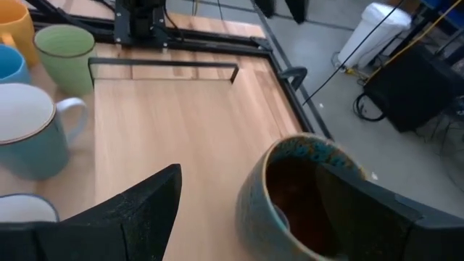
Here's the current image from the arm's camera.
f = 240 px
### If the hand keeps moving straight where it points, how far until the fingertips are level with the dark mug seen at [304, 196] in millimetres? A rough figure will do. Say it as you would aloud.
One hundred three millimetres

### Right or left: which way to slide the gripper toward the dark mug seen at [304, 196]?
Right

